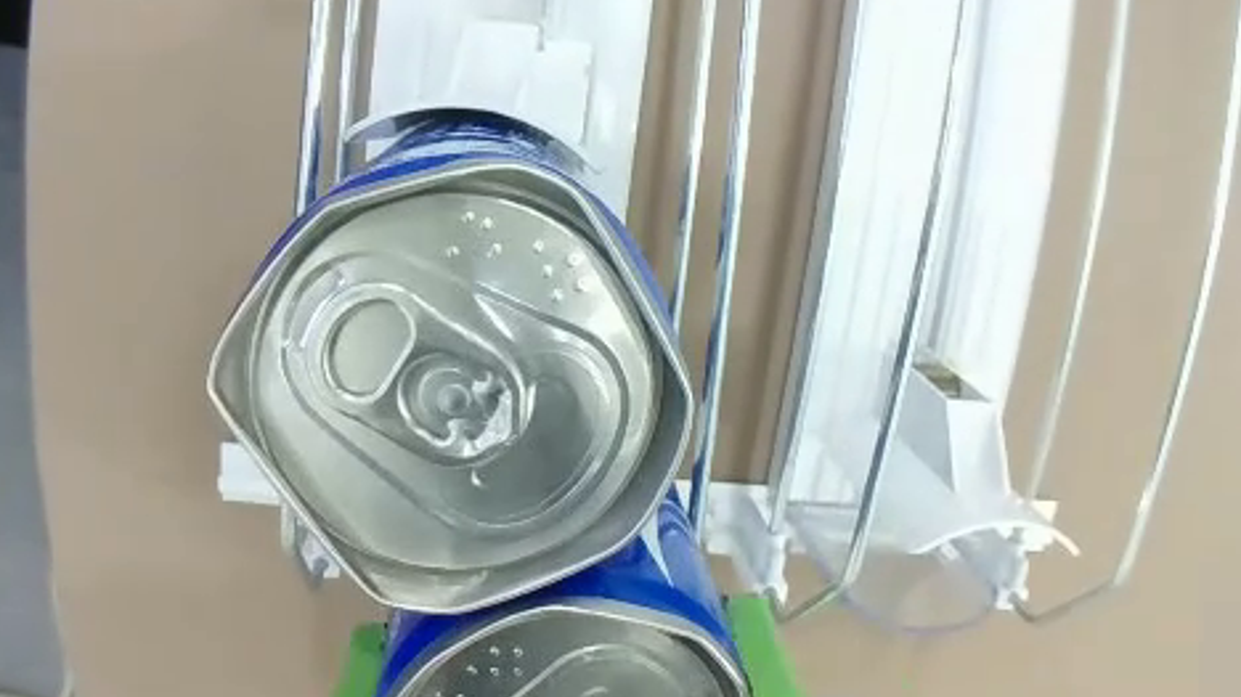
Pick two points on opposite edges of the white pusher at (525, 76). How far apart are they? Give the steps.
Real size ≈ 3.2 cm
Endpoints: (457, 53), (587, 98)
Size in pixels = √((587 − 457)² + (98 − 53)²) = 138 px
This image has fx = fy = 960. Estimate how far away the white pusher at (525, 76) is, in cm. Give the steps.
Distance = focal length × real size ÷ size in pixels = 960 × 3.2 ÷ 138 = 22.3 cm
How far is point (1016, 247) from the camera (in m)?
0.237
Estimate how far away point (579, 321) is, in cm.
10.5
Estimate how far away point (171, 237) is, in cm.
23.9
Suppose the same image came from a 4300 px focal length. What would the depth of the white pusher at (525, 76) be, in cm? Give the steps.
Distance = focal length × real size ÷ size in pixels = 4300 × 3.2 ÷ 138 = 99.7 cm
